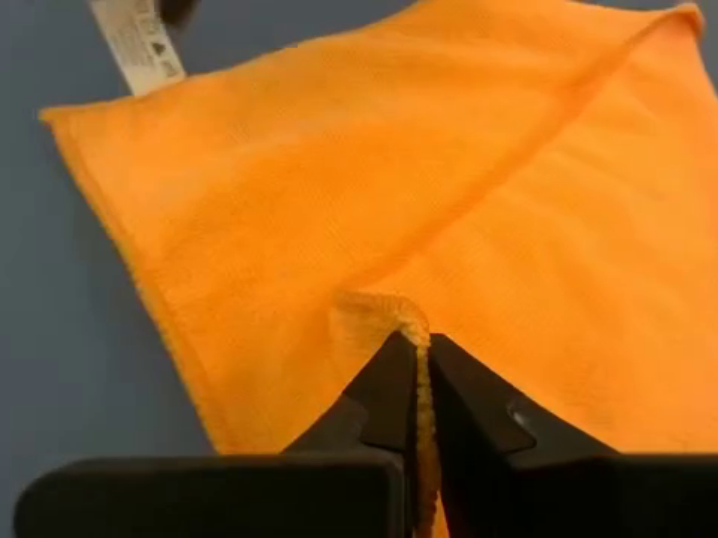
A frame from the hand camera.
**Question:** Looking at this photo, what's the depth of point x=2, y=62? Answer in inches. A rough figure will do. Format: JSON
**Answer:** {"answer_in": 8}

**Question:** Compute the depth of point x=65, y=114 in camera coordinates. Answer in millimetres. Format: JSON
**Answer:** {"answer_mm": 174}

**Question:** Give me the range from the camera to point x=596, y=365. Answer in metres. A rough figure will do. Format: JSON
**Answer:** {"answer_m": 0.15}

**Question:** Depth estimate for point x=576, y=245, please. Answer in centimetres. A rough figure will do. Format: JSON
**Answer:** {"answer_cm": 17}

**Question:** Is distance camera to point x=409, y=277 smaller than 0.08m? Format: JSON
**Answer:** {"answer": false}

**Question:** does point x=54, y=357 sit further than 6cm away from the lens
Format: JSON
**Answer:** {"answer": true}

